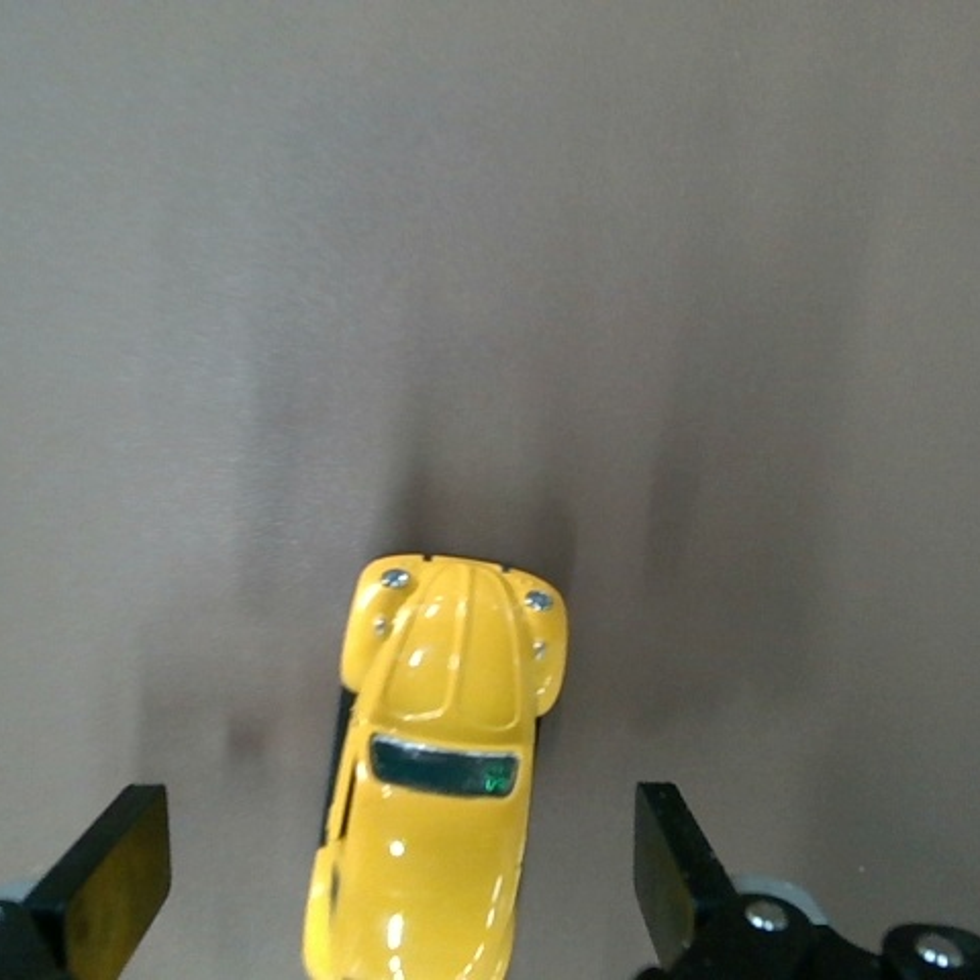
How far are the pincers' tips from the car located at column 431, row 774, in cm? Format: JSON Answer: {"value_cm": 1.8}
